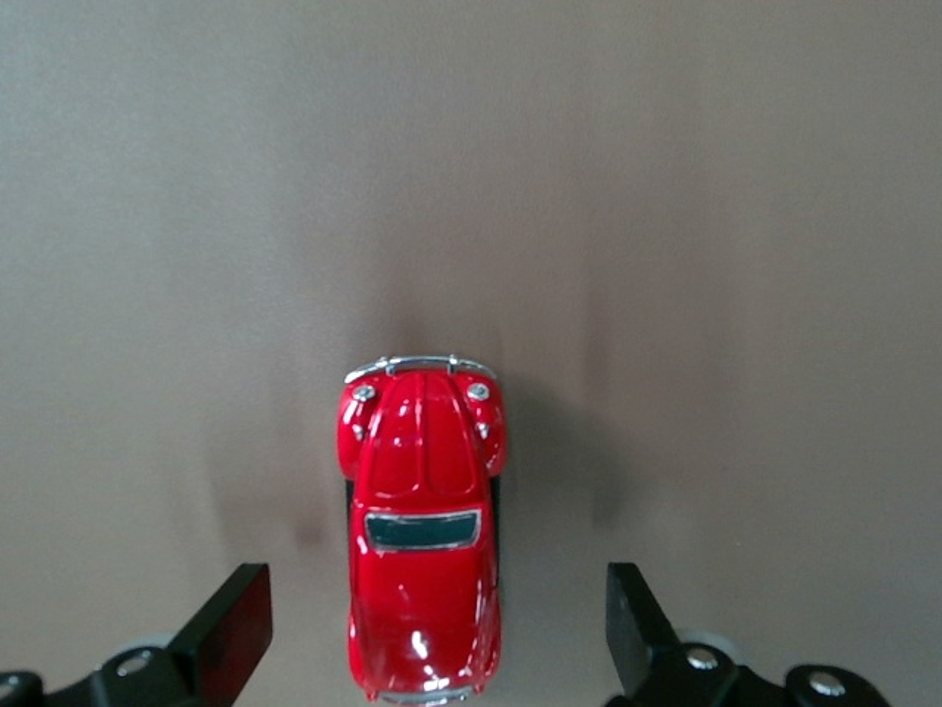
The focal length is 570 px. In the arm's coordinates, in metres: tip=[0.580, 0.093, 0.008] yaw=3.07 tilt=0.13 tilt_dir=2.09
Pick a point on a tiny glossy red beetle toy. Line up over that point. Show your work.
Tiny glossy red beetle toy: at (423, 532)
Spot straight below the gripper: (439, 575)
Error right in the picture: about -0.004 m
Error up in the picture: about 0.025 m
Picture right, in the arm's axes = (cos(yaw), sin(yaw)) = (cos(3.07), sin(3.07)) = (-0.997, 0.072)
Picture up, in the arm's axes = (-sin(yaw), cos(yaw)) = (-0.072, -0.997)
Move = error right * picture right + error up * picture up = -0.004 * (-0.997, 0.072) + 0.025 * (-0.072, -0.997) = (0.002, -0.025) m
New position = tip + move = (0.580, 0.093) + (0.002, -0.025) = (0.582, 0.068) m
Distance to move = sqrt(0.002^2 + (-0.025)^2) = 0.025 m
Lined up before moving (within 0.02 m)? 0.025 >= 0.02, so no
